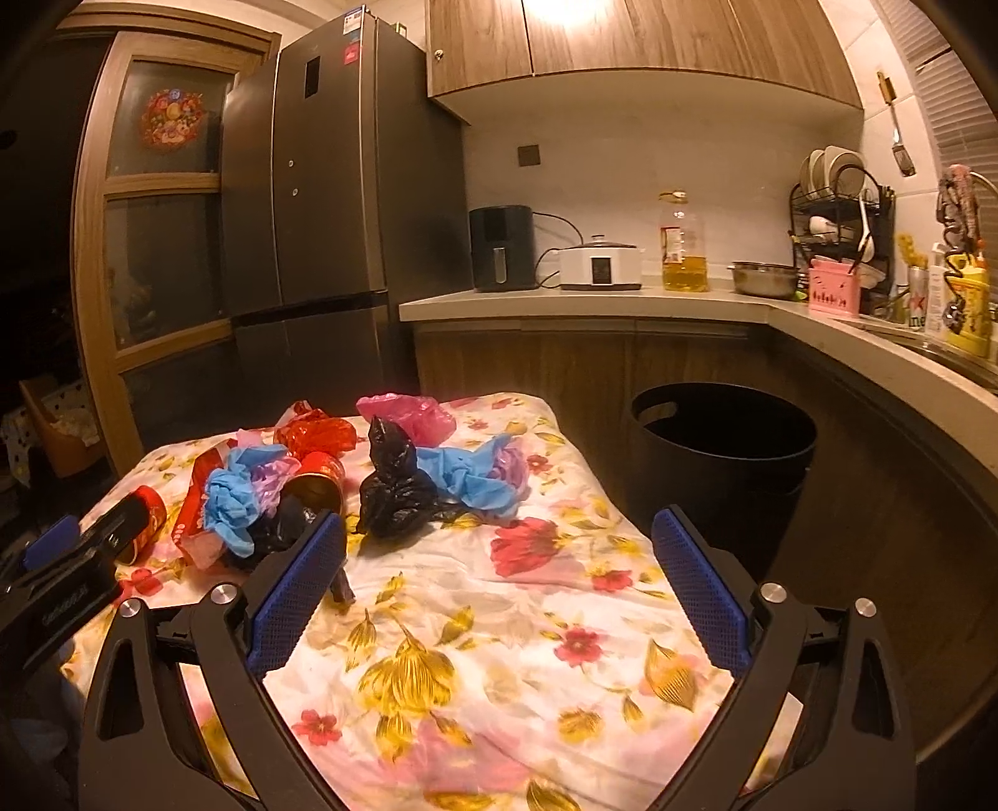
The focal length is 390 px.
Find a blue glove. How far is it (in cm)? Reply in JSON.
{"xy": [459, 471], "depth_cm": 36.4}
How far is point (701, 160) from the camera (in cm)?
107.5
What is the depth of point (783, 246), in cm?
107.9
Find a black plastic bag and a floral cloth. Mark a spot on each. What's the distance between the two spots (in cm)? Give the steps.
Black plastic bag: pixel (397, 494), depth ~ 32.2 cm
Floral cloth: pixel (528, 663), depth ~ 20.9 cm
Gap across the image ~ 14.0 cm
Depth gap = 32.2 - 20.9 = 11.3 cm
Total distance = sqrt(gap across the image**2 + depth gap**2) = sqrt(14.0**2 + 11.3**2) = 18.0 cm
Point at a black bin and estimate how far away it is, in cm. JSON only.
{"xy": [750, 468], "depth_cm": 27.0}
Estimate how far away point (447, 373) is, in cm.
109.0
